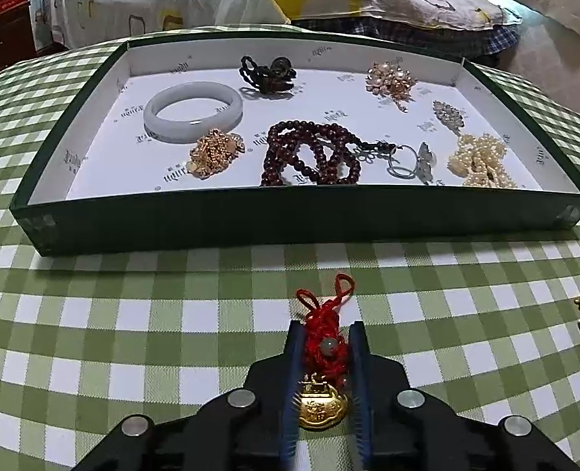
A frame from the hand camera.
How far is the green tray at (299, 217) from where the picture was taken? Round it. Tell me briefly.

The camera is 14 centimeters from the green tray at (299, 217).

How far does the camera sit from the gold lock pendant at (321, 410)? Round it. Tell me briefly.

About 11 centimeters.

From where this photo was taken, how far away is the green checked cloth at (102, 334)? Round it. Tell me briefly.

The depth is 12 centimeters.

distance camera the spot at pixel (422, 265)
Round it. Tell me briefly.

Close to 16 centimeters.

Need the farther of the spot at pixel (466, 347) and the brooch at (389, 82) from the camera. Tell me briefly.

The more distant is the brooch at (389, 82).

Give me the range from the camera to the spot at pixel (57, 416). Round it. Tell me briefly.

Estimated at 10 centimeters.

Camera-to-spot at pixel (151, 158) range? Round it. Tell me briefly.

Somewhere near 19 centimeters.

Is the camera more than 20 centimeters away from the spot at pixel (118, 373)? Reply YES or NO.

NO

